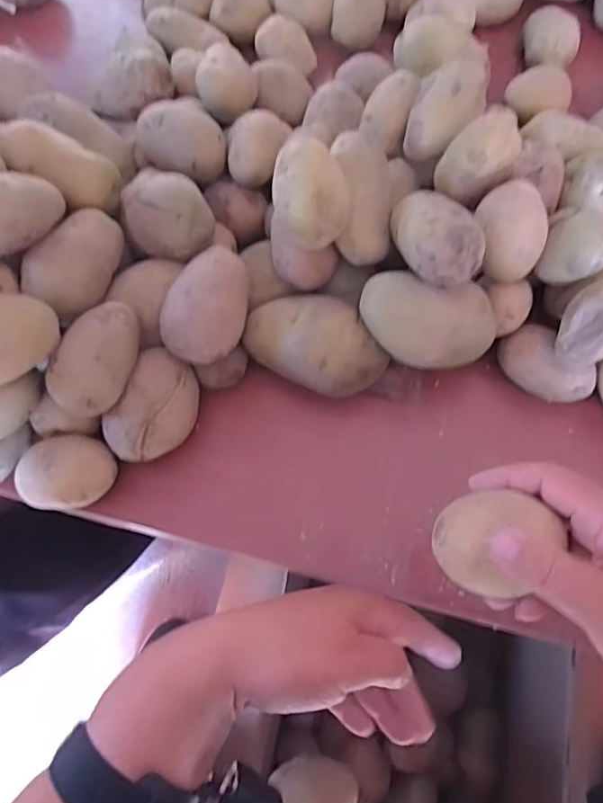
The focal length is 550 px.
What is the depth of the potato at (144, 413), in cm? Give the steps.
Opposite edges: (184, 363), (124, 461)
True span ~ 8.3 cm
Span in the image = sqrt((184 - 124)**2 + (461 - 363)**2) = 115 px
Distance = focal length * true span / span in the image = 550 * 8.3 / 115 = 39.7 cm
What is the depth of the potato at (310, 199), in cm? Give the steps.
Opposite edges: (310, 136), (310, 249)
True span ~ 7.1 cm
Span in the image = 249 - 136 = 113 px
Distance = focal length * true span / span in the image = 550 * 7.1 / 113 = 34.6 cm
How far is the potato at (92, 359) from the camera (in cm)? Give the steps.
Opposite edges: (125, 304), (66, 412)
True span ~ 8.3 cm
Span in the image = sqrt((125 - 66)**2 + (412 - 304)**2) = 123 px
Distance = focal length * true span / span in the image = 550 * 8.3 / 123 = 37.1 cm
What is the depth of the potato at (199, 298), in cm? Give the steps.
Opposite edges: (210, 246), (210, 364)
True span ~ 8.1 cm
Span in the image = 364 - 246 = 118 px
Distance = focal length * true span / span in the image = 550 * 8.1 / 118 = 37.8 cm
